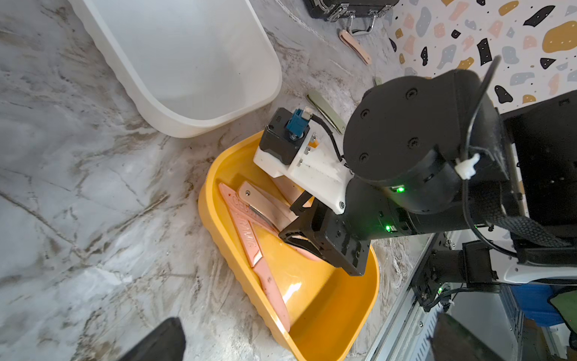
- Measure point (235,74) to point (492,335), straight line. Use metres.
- approx. 0.885 m
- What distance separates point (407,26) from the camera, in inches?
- approx. 26.1 in
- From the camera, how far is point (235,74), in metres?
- approx. 0.342 m
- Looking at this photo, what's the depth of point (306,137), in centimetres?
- approx. 22.4 cm
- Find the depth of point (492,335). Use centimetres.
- approx. 64.9 cm
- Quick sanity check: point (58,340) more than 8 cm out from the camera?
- yes
